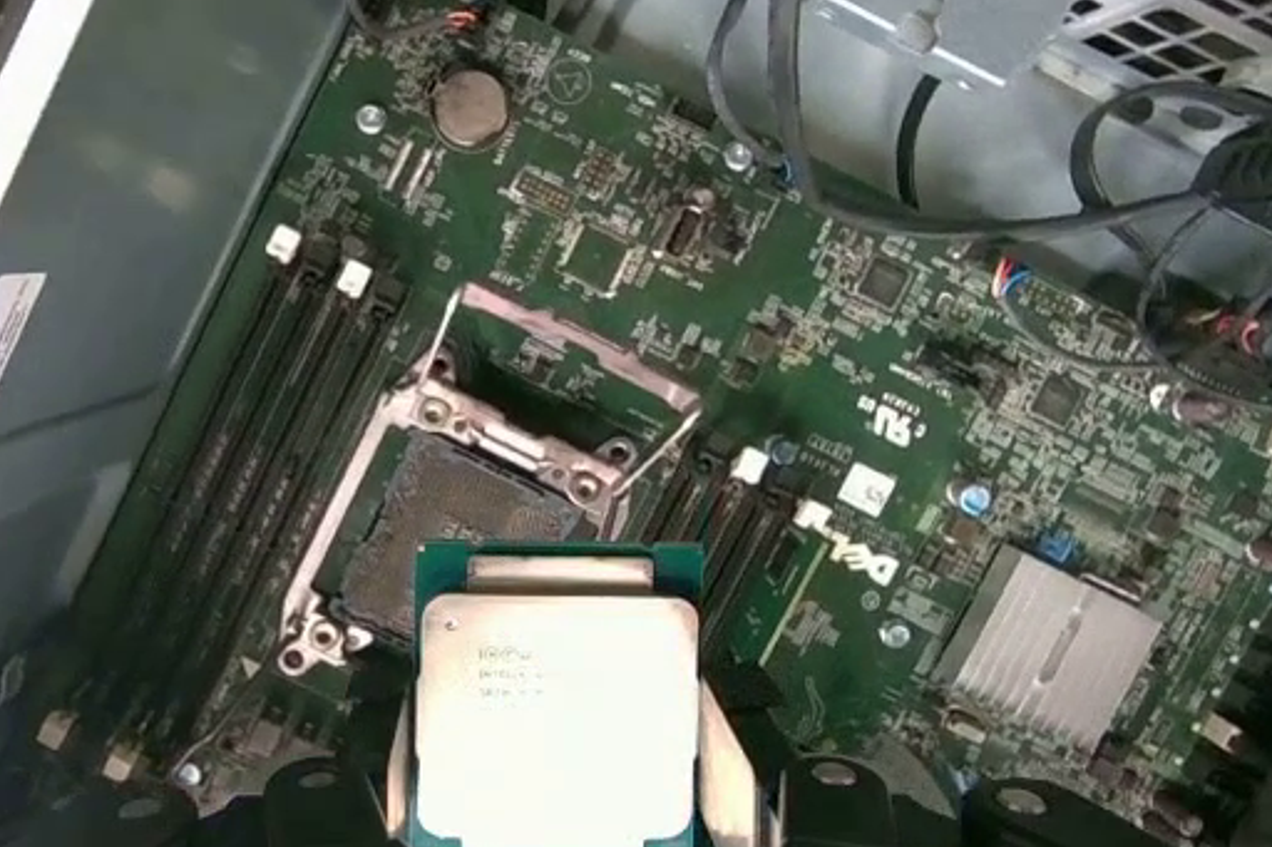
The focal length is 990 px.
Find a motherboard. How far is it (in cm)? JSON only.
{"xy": [522, 311], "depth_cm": 22.7}
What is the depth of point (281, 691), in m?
0.283
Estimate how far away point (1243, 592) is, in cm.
27.7
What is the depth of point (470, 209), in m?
0.275
